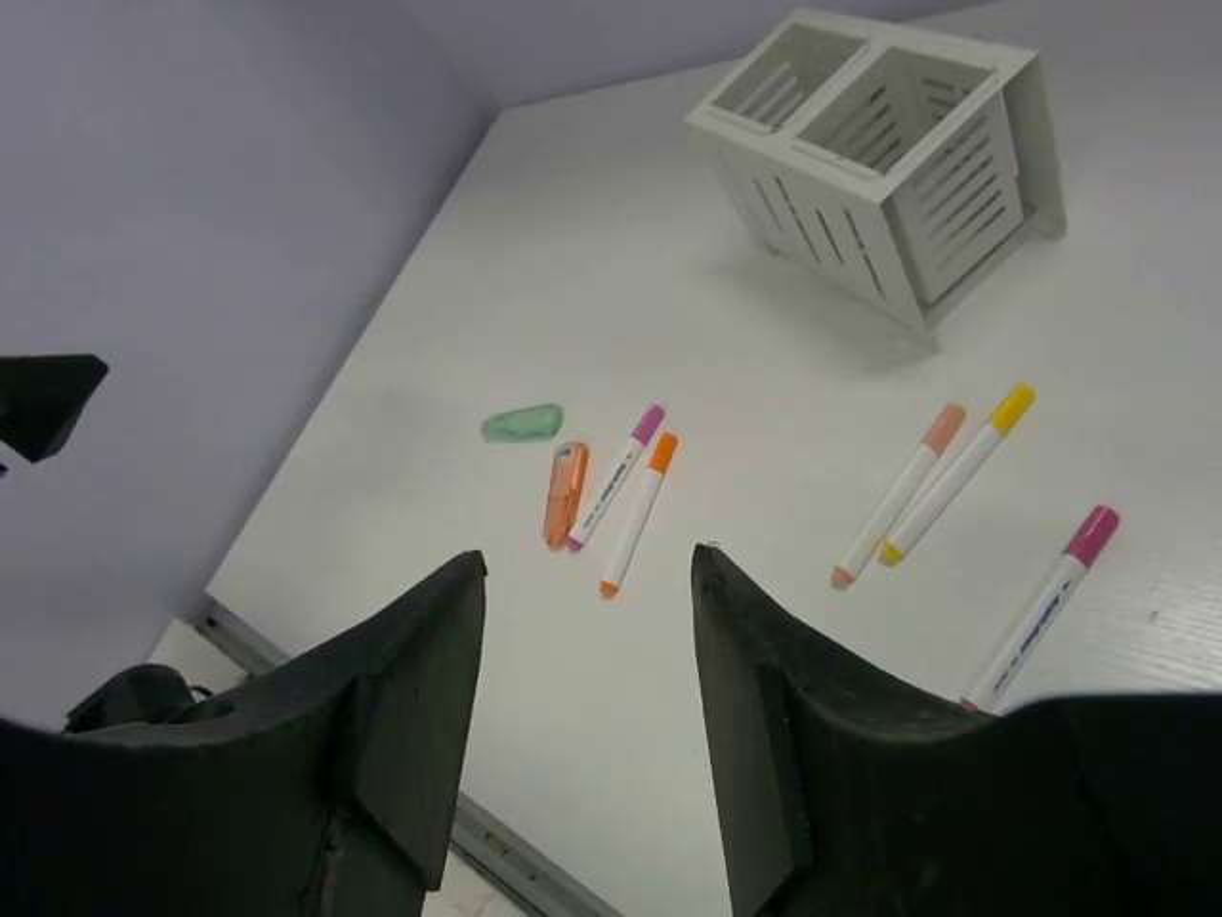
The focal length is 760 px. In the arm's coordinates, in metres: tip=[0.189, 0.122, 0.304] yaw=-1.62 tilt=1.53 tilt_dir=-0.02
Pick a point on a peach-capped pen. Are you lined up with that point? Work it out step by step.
Peach-capped pen: pixel (846, 572)
Where the gripper would land if it went straight down: (940, 822)
Offset right in the image ≈ -0.015 m
Offset up in the image ≈ 0.128 m
Image right, in the arm's axes = (cos(yaw), sin(yaw)) = (cos(-1.62), sin(-1.62)) = (-0.049, -0.999)
Image up, in the arm's axes = (-sin(yaw), cos(yaw)) = (0.999, -0.049)
Move = offset right × image right + offset up × image up = -0.015 × (-0.049, -0.999) + 0.128 × (0.999, -0.049) = (0.129, 0.009) m
Target = tip + move = (0.189, 0.122) + (0.129, 0.009) = (0.318, 0.131) m
Distance to move = √(0.129² + 0.009²) = 0.129 m
Lined up (within 0.02 m)? 0.129 ≥ 0.02, so no
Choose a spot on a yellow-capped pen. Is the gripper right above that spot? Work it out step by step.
Yellow-capped pen: pixel (923, 514)
Where the gripper would land if it went straight down: (940, 822)
Offset right in the image ≈ 0.032 m, after correcting for the viewing angle (in raw pixels, the point is left of the landing spot)
Offset up in the image ≈ 0.147 m
Image right, in the arm's axes = (cos(yaw), sin(yaw)) = (cos(-1.62), sin(-1.62)) = (-0.049, -0.999)
Image up, in the arm's axes = (-sin(yaw), cos(yaw)) = (0.999, -0.049)
Move = offset right × image right + offset up × image up = 0.032 × (-0.049, -0.999) + 0.147 × (0.999, -0.049) = (0.145, -0.039) m
Target = tip + move = (0.189, 0.122) + (0.145, -0.039) = (0.334, 0.083) m
Distance to move = √(0.145² + (-0.039)²) = 0.150 m
Lined up (within 0.02 m)? 0.150 ≥ 0.02, so no
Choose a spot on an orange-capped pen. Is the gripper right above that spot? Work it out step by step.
Orange-capped pen: pixel (659, 463)
Where the gripper would land if it went straight down: (940, 822)
Offset right in the image ≈ -0.126 m
Offset up in the image ≈ 0.246 m
Image right, in the arm's axes = (cos(yaw), sin(yaw)) = (cos(-1.62), sin(-1.62)) = (-0.049, -0.999)
Image up, in the arm's axes = (-sin(yaw), cos(yaw)) = (0.999, -0.049)
Move = offset right × image right + offset up × image up = -0.126 × (-0.049, -0.999) + 0.246 × (0.999, -0.049) = (0.252, 0.114) m
Target = tip + move = (0.189, 0.122) + (0.252, 0.114) = (0.441, 0.236) m
Distance to move = √(0.252² + 0.114²) = 0.277 m
Lined up (within 0.02 m)? 0.277 ≥ 0.02, so no
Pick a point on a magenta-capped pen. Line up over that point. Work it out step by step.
Magenta-capped pen: pixel (652, 419)
Where the gripper would land if it went straight down: (940, 822)
Offset right in the image ≈ -0.129 m
Offset up in the image ≈ 0.288 m
Image right, in the arm's axes = (cos(yaw), sin(yaw)) = (cos(-1.62), sin(-1.62)) = (-0.049, -0.999)
Image up, in the arm's axes = (-sin(yaw), cos(yaw)) = (0.999, -0.049)
Move = offset right × image right + offset up × image up = -0.129 × (-0.049, -0.999) + 0.288 × (0.999, -0.049) = (0.294, 0.115) m
Target = tip + move = (0.189, 0.122) + (0.294, 0.115) = (0.483, 0.237) m
Distance to move = √(0.294² + 0.115²) = 0.316 m
Lined up before the move (within 0.02 m)? 0.316 ≥ 0.02, so no
